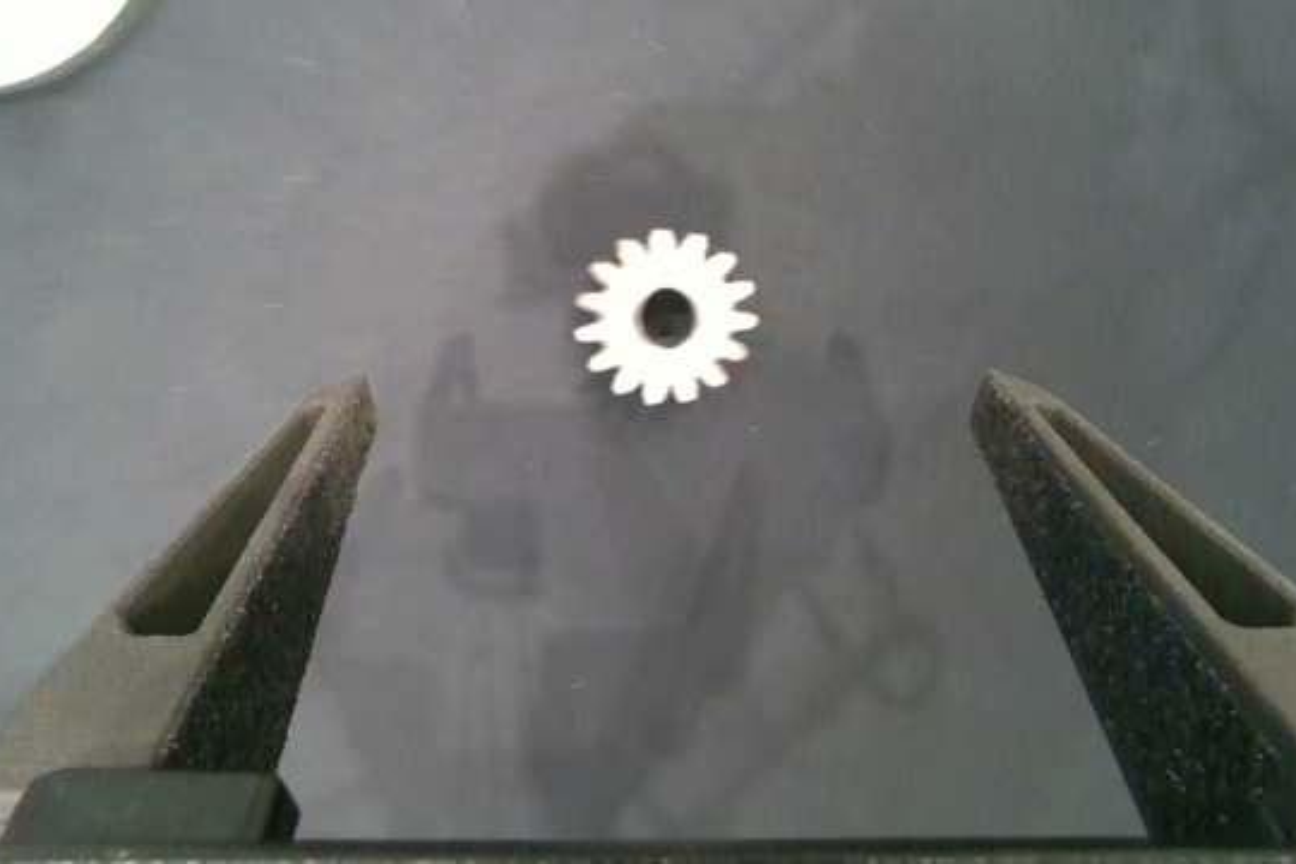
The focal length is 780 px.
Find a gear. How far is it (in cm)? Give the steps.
Location: (668, 267)
Edge pixels: (601, 318), (757, 318)
Apparent size = 757 - 601 = 156 px
Real size ≈ 3.8 cm
Distance = focal length · real size / apparent size = 780 · 3.8 / 156 = 19.0 cm
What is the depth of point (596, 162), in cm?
20.3
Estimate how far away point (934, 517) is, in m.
0.225
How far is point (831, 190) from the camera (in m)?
0.202
